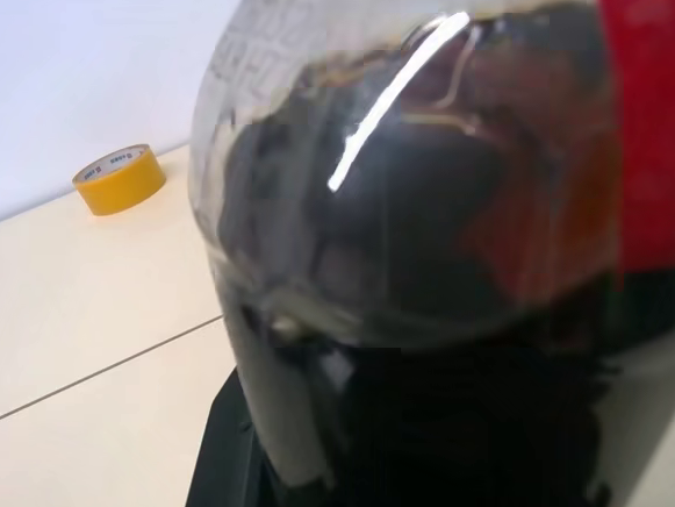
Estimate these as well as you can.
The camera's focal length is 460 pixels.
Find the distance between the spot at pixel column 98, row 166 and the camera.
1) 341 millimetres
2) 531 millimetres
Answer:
2)
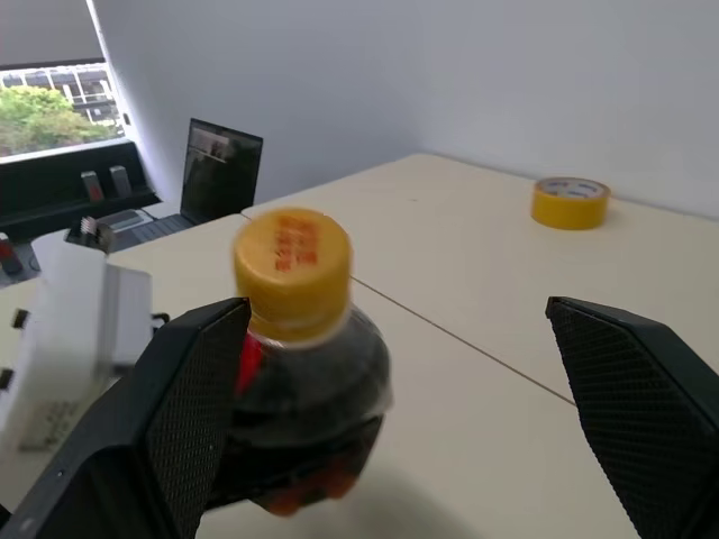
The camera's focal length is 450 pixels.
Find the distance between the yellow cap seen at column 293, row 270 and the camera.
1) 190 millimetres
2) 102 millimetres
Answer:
2)
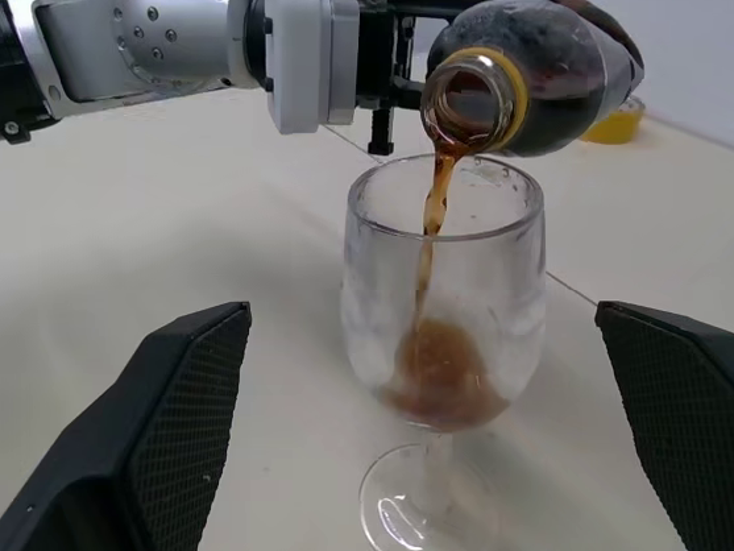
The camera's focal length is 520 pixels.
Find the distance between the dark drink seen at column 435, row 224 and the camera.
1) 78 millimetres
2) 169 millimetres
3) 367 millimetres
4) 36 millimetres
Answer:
2)
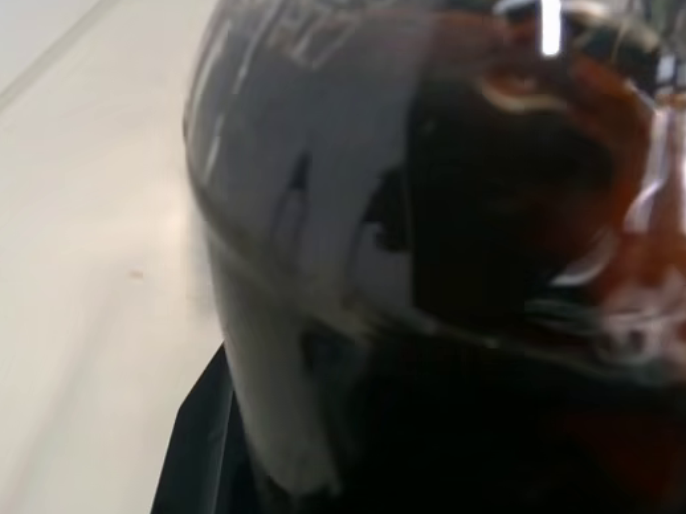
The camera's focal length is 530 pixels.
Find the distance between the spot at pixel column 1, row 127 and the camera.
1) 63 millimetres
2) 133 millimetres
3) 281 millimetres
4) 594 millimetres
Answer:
3)
